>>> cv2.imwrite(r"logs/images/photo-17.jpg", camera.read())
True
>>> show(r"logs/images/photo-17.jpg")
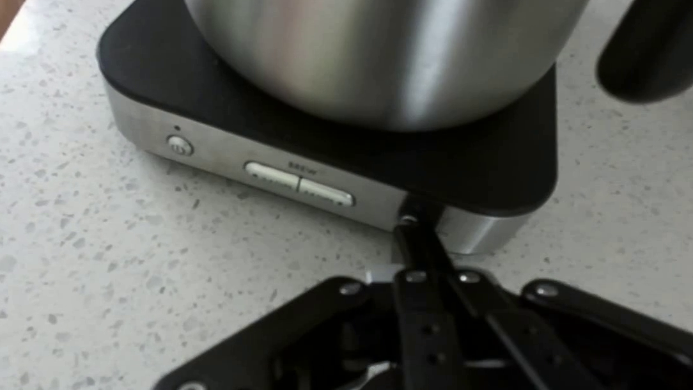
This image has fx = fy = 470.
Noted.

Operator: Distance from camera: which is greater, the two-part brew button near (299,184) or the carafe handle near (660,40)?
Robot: The farther one is the two-part brew button.
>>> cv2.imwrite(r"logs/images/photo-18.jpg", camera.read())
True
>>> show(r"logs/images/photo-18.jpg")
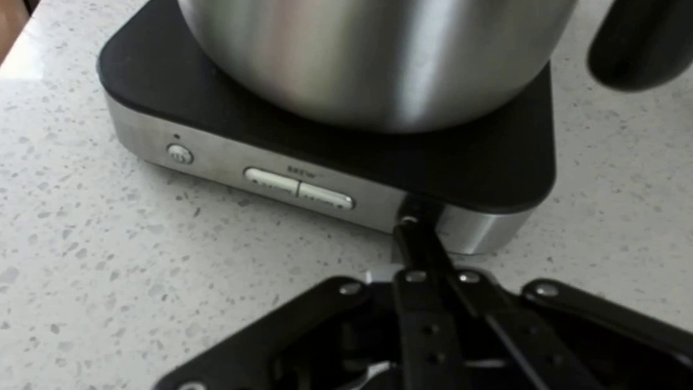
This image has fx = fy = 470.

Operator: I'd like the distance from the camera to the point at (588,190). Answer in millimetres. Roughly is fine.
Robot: It's about 223 mm away.
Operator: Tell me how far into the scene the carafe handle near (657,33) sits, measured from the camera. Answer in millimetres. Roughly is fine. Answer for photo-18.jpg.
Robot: Depth: 103 mm.
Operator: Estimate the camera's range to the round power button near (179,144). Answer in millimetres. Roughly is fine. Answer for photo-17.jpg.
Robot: About 165 mm.
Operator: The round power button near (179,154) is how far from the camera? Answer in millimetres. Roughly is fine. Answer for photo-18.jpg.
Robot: I'd estimate 168 mm.
